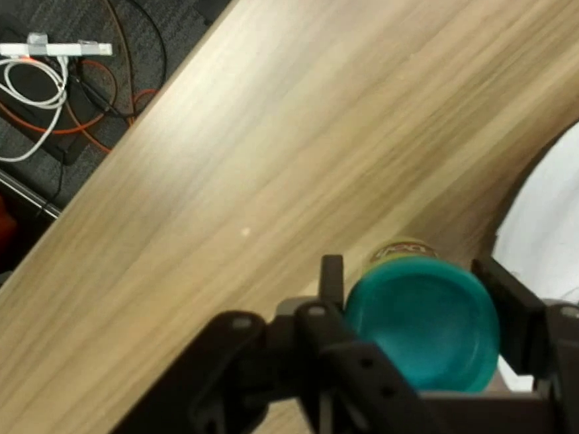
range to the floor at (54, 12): 128.2 centimeters
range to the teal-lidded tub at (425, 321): 15.1 centimeters
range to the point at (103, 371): 28.8 centimeters
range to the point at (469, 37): 20.6 centimeters
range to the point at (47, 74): 132.9 centimeters
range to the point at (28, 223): 136.1 centimeters
